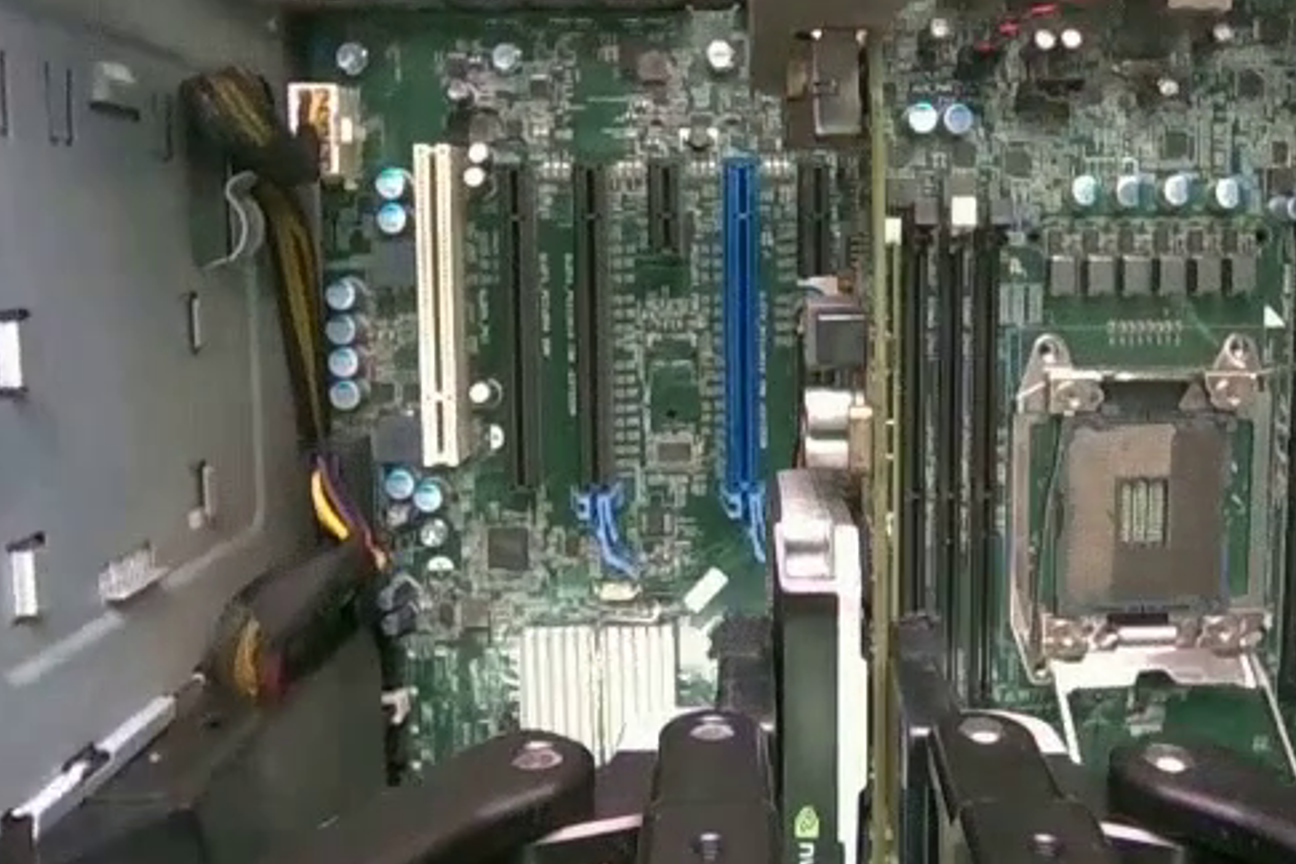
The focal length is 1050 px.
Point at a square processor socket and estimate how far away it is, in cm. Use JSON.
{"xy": [1132, 502], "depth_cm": 30.5}
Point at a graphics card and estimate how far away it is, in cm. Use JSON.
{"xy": [820, 598], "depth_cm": 13.6}
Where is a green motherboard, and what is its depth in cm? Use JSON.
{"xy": [649, 398], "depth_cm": 29.6}
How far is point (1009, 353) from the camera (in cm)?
30.0
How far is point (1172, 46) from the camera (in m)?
0.30
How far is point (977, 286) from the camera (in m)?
0.29
